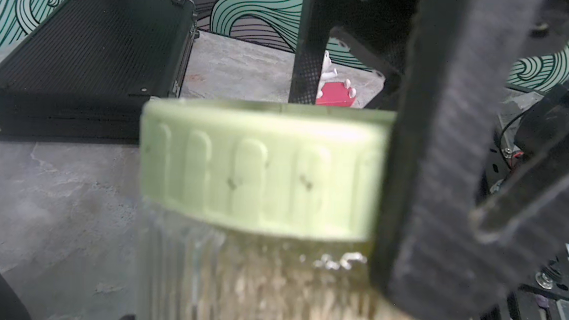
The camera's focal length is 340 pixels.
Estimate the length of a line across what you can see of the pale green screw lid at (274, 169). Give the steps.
Actual size ≈ 4.0 cm
Opposite edges: (140, 159), (381, 177)
Size in the image = √((381 − 140)² + (177 − 159)²) = 242 px
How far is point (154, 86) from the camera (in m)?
0.411
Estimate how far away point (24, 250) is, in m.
0.316
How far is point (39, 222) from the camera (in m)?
0.338
